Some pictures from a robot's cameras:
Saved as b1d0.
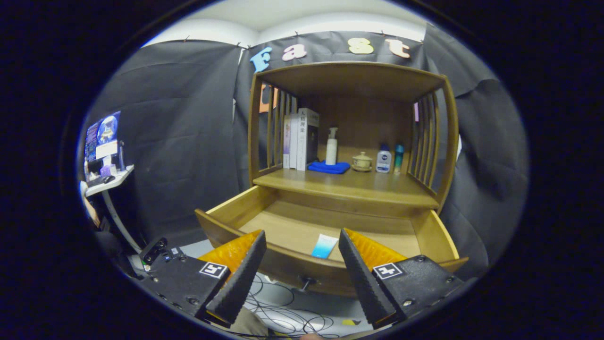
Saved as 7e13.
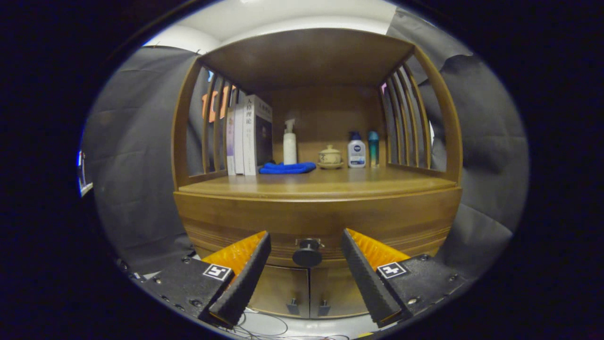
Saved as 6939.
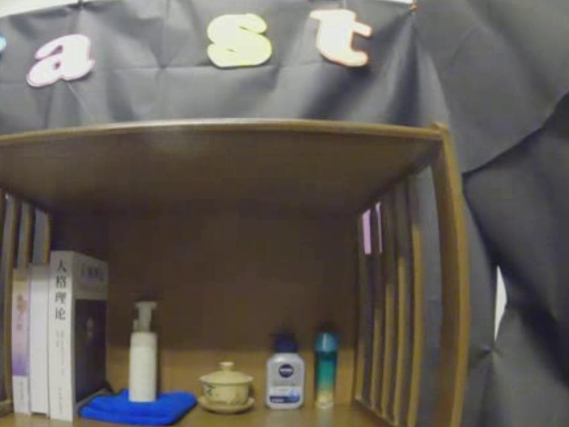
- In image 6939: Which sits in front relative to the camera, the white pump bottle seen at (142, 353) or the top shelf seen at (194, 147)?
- The top shelf
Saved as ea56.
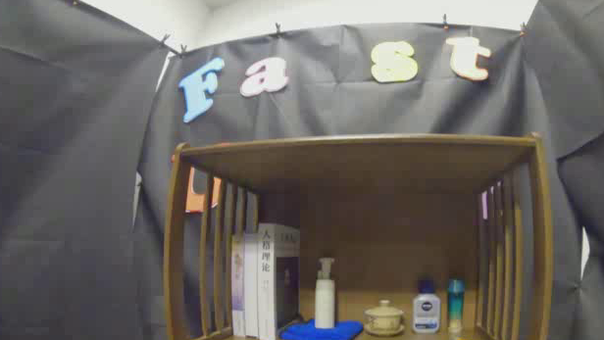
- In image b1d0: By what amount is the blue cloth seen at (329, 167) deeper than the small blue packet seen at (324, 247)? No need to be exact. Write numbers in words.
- Twenty-six centimetres
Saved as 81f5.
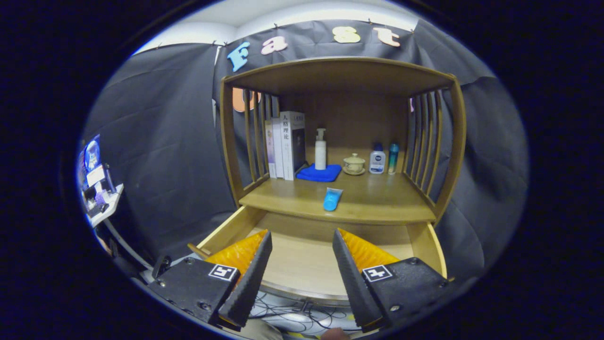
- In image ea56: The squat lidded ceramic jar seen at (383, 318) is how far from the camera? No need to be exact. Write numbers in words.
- Fifty-six centimetres
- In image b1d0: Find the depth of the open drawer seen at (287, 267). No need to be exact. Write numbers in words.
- Nineteen centimetres
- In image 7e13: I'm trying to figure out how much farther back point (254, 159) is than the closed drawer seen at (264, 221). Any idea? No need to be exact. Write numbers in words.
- Twenty centimetres
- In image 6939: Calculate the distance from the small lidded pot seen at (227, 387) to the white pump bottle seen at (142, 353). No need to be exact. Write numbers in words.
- Fifteen centimetres
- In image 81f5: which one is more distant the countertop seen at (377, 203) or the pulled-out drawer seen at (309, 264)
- The countertop
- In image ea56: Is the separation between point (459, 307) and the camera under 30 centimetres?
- No
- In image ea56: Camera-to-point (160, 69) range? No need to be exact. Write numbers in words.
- One hundred forty-eight centimetres
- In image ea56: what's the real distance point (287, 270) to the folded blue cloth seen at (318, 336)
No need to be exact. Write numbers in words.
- Eighteen centimetres
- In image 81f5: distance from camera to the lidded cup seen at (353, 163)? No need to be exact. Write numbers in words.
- Fifty-four centimetres
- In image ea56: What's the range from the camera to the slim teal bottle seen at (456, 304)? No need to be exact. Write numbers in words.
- Fifty-eight centimetres
